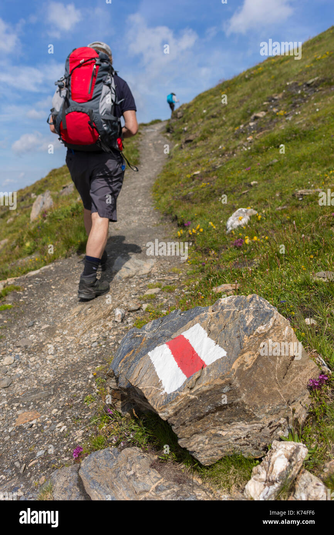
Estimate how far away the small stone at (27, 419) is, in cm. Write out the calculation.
Edge pixels: (15, 423), (40, 414)
Actual span ≈ 33.0 cm
Apparent span = √((40 − 15)² + (423 − 414)²) = 27 px
Focal length ≈ 290 px
Depth = focal length × actual span ÷ apparent span = 290 × 33.0 ÷ 27 = 354.4 cm
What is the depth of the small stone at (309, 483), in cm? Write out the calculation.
Edge pixels: (288, 498), (330, 498)
Actual span ≈ 29.0 cm
Apparent span = 330 − 288 = 42 px
Depth = focal length × actual span ÷ apparent span = 290 × 29.0 ÷ 42 = 200.2 cm
